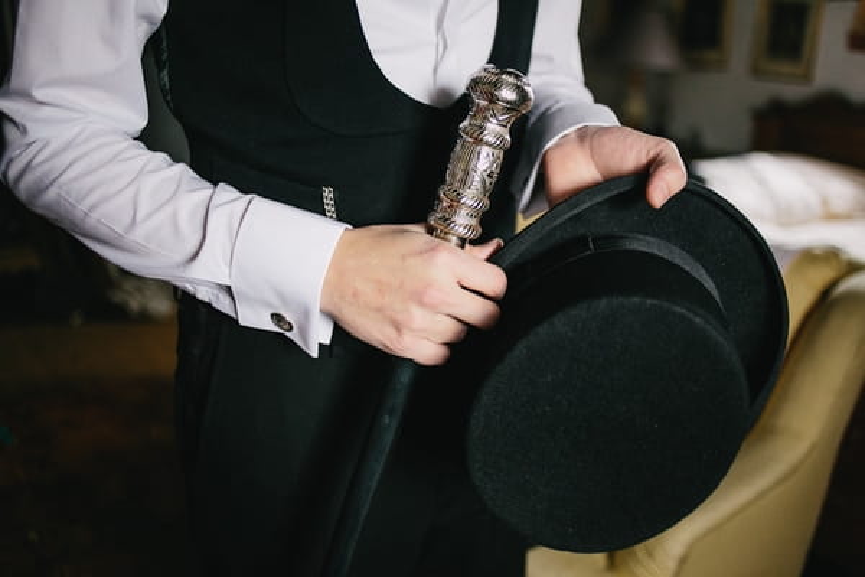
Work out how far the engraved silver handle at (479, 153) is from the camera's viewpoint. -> About 64.2cm from the camera.
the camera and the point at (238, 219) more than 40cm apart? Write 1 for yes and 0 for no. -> 1
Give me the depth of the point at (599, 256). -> 60.1cm from the camera.
